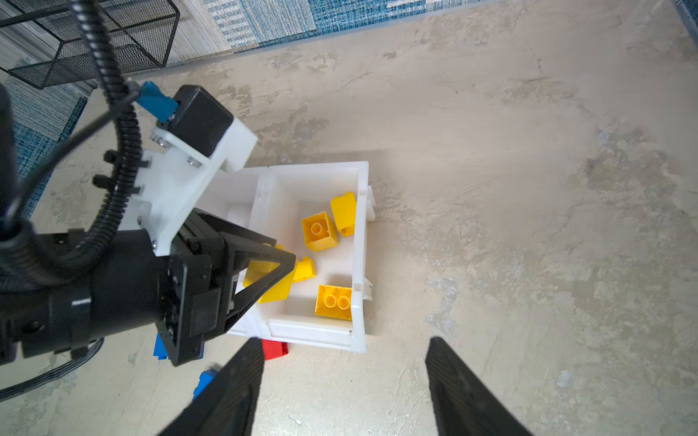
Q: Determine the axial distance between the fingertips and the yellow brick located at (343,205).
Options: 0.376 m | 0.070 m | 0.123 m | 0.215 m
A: 0.215 m
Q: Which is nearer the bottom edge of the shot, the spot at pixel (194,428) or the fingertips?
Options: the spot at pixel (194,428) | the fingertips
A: the spot at pixel (194,428)
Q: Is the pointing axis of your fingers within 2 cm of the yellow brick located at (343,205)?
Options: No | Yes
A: No
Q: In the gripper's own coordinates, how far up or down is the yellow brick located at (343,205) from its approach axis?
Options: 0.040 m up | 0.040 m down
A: 0.040 m down
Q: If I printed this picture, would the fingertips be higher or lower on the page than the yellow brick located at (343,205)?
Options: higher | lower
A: lower
